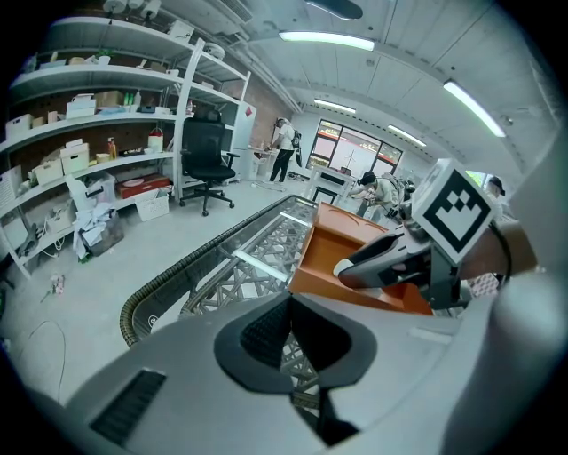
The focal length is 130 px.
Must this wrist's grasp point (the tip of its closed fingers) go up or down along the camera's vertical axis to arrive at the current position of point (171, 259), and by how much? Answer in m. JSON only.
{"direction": "down", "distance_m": 0.202}

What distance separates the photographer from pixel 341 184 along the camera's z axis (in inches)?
72.29

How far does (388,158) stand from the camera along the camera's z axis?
3836 mm

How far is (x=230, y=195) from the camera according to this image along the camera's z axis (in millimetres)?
1967

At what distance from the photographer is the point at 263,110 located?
292.7cm

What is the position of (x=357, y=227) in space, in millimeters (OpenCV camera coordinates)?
(162, 3, 287)

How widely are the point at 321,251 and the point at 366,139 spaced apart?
549.0 centimetres

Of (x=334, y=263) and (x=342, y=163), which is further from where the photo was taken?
(x=342, y=163)

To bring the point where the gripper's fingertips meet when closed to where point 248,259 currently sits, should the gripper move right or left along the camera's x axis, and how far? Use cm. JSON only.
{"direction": "left", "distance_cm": 7.5}

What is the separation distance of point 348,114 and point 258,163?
3.633 metres

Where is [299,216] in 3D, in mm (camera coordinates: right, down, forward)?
(42, -31, 431)

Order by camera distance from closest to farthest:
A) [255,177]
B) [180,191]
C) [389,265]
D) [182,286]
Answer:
[389,265] < [182,286] < [180,191] < [255,177]

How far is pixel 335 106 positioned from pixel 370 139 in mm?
1981

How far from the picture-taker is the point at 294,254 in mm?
276

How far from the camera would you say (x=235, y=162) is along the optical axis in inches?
89.28

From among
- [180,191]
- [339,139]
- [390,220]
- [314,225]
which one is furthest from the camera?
[339,139]

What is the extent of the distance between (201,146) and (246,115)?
1.170m

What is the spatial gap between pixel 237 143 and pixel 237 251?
250.3 centimetres

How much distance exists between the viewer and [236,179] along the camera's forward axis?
8.052 feet

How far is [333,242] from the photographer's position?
262mm

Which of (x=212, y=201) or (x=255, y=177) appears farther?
(x=255, y=177)

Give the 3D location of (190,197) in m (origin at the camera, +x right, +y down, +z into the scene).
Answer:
(-1.178, -0.344, 1.416)

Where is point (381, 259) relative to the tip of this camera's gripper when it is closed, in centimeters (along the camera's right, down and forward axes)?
(9.8, -1.5, 2.0)

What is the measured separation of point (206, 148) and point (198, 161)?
0.605 feet

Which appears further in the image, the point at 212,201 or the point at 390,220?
the point at 390,220

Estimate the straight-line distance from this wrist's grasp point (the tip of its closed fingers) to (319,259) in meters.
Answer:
0.164

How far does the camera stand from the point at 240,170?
248.7 centimetres
